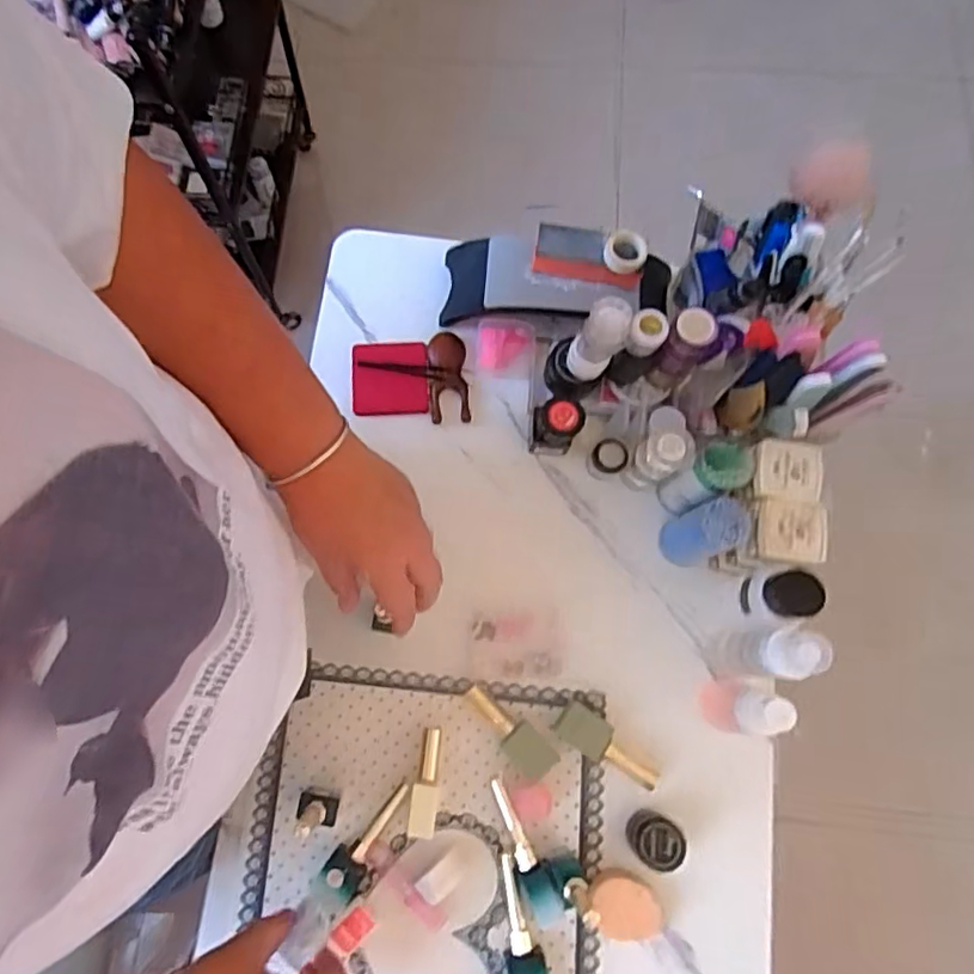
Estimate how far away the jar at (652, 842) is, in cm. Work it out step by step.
Endpoints: (656, 810), (656, 874)
Actual size ≈ 5.0 cm
Size in the image = 874 - 810 = 64 px
Focal length ≈ 700 px
Distance = focal length × actual size / size in the image = 700 × 5.0 / 64 = 54.7 cm
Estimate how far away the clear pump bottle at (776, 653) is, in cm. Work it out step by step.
Endpoints: (706, 653), (833, 653)
Actual size ≈ 9.7 cm
Size in the image = 833 - 706 = 127 px
Distance = focal length × actual size / size in the image = 700 × 9.7 / 127 = 53.5 cm
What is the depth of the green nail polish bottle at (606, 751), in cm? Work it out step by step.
Endpoints: (559, 713), (658, 779)
Actual size ≈ 9.8 cm
Size in the image = √((658 - 559)² + (779 - 713)²) = 119 px
Distance = focal length × actual size / size in the image = 700 × 9.8 / 119 = 57.6 cm
